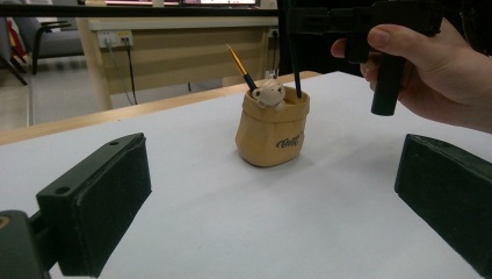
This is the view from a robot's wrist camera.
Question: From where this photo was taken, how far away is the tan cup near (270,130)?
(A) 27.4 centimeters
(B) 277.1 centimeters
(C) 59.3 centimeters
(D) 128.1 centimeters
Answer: A

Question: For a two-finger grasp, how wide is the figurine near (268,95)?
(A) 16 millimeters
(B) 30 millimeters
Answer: B

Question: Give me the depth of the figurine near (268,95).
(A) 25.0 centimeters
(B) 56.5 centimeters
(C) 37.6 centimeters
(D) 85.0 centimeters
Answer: A

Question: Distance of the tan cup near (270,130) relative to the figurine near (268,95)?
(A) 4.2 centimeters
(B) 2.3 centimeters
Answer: A

